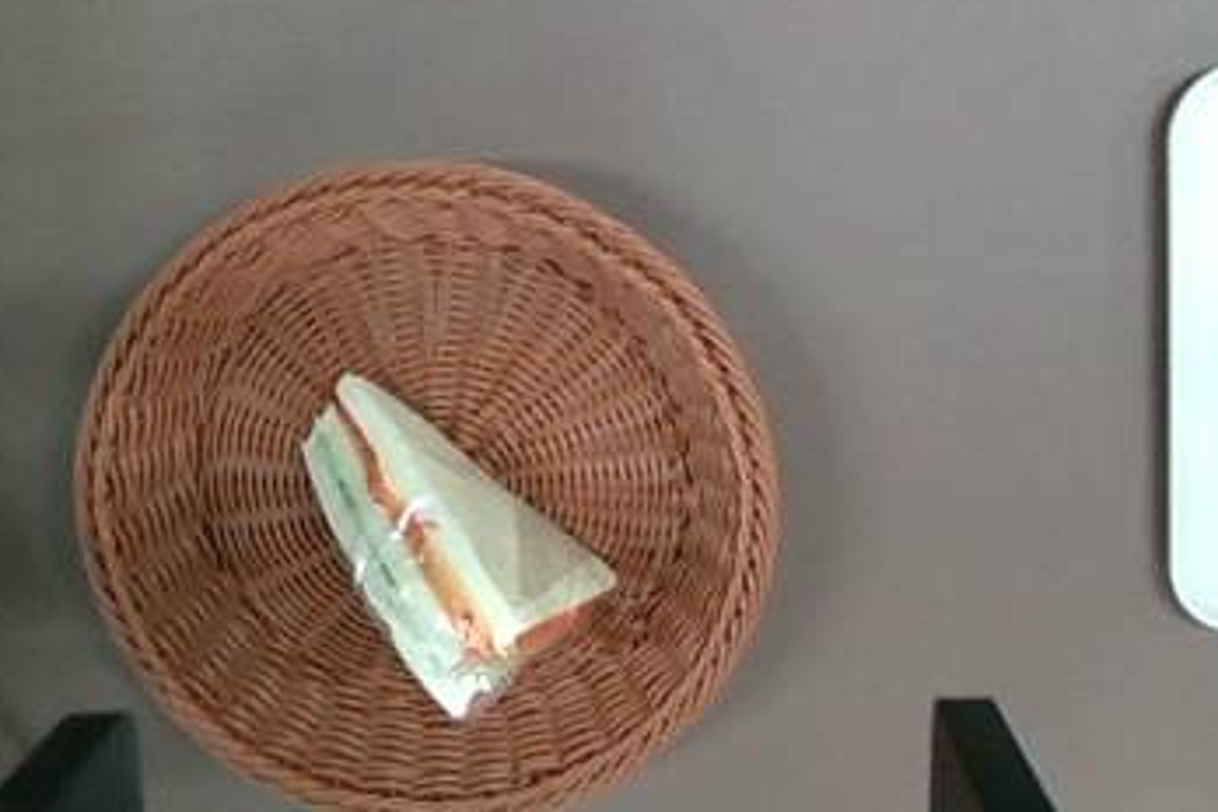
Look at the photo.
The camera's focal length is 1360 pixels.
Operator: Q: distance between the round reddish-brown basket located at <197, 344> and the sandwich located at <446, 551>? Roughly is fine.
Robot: ~6 inches
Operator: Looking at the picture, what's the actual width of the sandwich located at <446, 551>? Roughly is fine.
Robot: ~3 inches
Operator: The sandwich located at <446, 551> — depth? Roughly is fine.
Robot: ~21 inches
